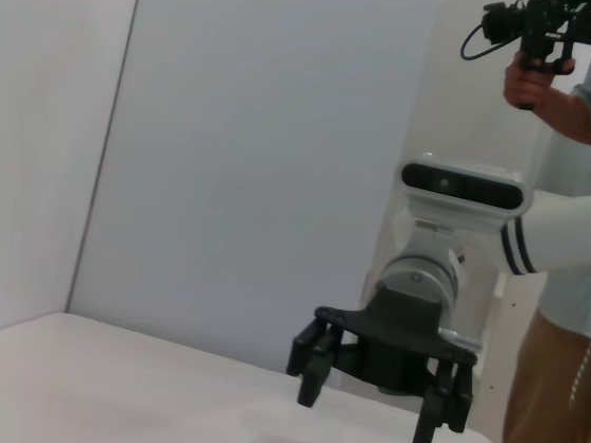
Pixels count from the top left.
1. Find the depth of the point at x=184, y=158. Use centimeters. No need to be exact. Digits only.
88
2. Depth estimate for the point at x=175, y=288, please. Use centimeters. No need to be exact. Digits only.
88
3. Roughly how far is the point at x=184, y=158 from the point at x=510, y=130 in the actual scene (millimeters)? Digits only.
1197
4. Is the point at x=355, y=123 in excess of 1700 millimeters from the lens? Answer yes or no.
no
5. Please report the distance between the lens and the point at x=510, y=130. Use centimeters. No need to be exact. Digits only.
180
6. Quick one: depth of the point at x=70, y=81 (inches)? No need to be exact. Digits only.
30
